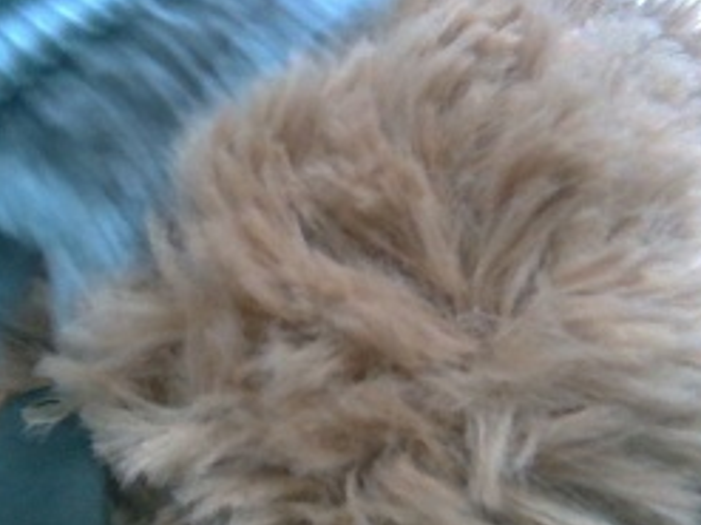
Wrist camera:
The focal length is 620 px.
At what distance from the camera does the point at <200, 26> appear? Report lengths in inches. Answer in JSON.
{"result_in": 3.2}
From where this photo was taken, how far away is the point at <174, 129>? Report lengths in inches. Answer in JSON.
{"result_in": 3.1}
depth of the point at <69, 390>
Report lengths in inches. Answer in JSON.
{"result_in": 2.8}
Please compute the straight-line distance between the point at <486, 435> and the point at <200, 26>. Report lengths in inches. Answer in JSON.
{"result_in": 2.5}
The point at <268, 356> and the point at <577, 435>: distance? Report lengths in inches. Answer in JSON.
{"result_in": 1.3}
